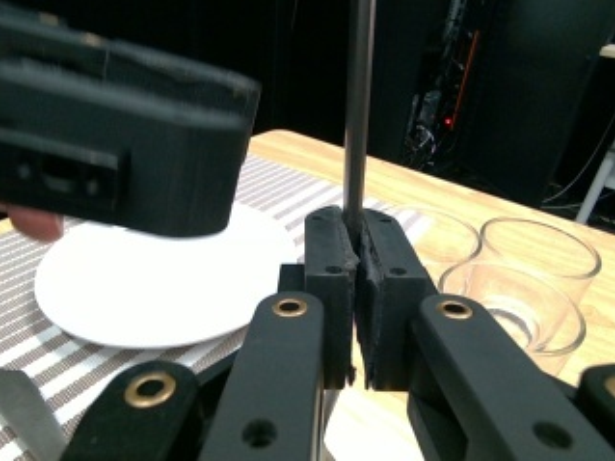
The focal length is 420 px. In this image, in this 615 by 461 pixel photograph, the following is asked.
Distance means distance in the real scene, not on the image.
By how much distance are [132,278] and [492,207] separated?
40.1cm

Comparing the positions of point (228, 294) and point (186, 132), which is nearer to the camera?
point (186, 132)

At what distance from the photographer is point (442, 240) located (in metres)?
0.30

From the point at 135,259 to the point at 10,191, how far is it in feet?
1.01

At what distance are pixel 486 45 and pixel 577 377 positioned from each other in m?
1.80

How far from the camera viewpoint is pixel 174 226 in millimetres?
75

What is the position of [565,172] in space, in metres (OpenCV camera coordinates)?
(1.094, -0.244, 1.748)

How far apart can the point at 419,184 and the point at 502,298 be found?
11.86 inches

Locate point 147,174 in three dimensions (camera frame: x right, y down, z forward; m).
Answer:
(-0.027, -0.009, 0.071)

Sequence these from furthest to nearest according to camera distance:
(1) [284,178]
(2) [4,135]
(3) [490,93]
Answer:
(3) [490,93] > (1) [284,178] > (2) [4,135]

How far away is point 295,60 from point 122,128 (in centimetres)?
151.6

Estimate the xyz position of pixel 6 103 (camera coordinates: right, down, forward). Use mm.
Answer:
(-46, -19, 64)

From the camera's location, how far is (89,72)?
111 mm

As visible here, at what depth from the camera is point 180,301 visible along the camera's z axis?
0.32 metres

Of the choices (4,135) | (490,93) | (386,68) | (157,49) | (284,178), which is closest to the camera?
(4,135)

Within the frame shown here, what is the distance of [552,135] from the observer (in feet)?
4.76

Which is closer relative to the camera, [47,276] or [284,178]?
[47,276]

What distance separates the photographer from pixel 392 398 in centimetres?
26.2

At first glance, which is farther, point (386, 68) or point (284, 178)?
point (386, 68)

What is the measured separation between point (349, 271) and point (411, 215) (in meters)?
0.24

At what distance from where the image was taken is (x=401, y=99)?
1.50 m

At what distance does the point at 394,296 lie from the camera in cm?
7.9

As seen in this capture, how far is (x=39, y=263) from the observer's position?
0.36 meters
